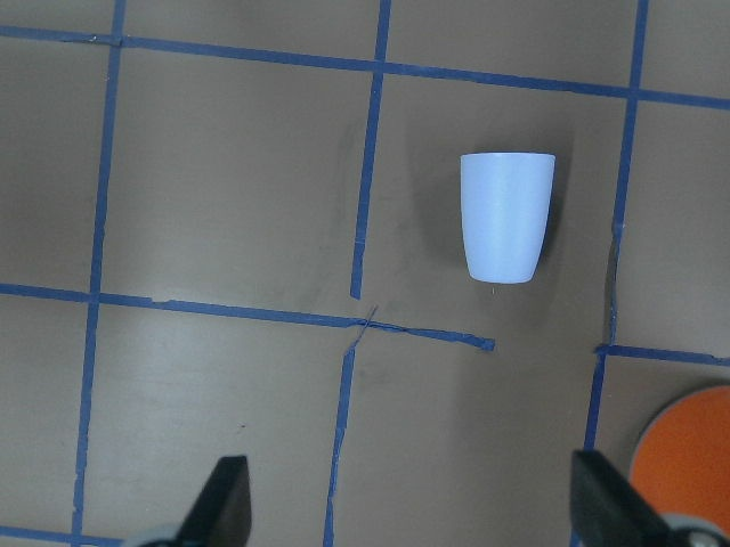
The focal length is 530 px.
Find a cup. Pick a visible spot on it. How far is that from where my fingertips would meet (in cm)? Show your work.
Where the fingertips would meet: at (406, 465), depth ≈ 16.0 cm
Cup: at (505, 185), depth ≈ 42.2 cm
Forward = object depth − fingertip depth = 42.2 − 16.0 = 26.2 cm
Right of the fingertips ≈ 9.9 cm
Down from the fingertips ≈ -13.0 cm
Distance = √(forward² + right² + down²) = √(26.2² + 9.9² + (-13.0)²) = 30.9 cm
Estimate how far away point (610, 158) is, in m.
0.490
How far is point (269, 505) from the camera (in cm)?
50.8
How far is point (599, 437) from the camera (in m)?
0.504
